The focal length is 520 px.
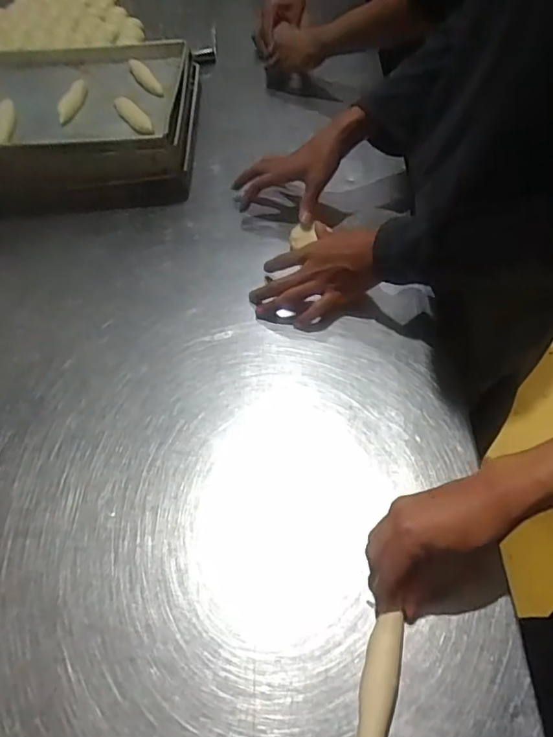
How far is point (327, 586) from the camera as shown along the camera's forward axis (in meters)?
0.470

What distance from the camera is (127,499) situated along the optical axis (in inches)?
20.62

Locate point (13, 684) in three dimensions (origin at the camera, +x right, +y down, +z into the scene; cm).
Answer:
(-21.9, 26.3, 43.3)

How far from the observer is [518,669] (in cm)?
41.3

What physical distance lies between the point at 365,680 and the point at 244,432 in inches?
10.09

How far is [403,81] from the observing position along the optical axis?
0.706m

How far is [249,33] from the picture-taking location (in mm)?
1124

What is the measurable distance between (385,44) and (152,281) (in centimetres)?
60.4

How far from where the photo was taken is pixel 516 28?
44.9 cm

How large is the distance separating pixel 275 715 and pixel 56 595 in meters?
0.221

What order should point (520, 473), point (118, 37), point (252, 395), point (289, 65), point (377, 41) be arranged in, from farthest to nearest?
1. point (118, 37)
2. point (289, 65)
3. point (377, 41)
4. point (252, 395)
5. point (520, 473)

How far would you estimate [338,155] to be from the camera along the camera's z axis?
718 millimetres

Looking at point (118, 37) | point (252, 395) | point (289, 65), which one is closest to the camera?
point (252, 395)

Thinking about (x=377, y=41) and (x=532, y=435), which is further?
(x=532, y=435)

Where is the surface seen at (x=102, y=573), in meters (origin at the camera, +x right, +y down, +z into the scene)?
(-0.161, 0.190, 0.481)

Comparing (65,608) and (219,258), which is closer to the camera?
(65,608)

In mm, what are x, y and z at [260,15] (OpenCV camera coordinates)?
(-34, -756, 1112)

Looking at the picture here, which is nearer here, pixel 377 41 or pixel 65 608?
pixel 65 608

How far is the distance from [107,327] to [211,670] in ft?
1.378

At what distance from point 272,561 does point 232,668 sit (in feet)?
0.307

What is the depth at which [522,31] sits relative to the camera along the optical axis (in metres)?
0.448

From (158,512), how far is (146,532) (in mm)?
22

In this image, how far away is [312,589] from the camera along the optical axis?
0.469m
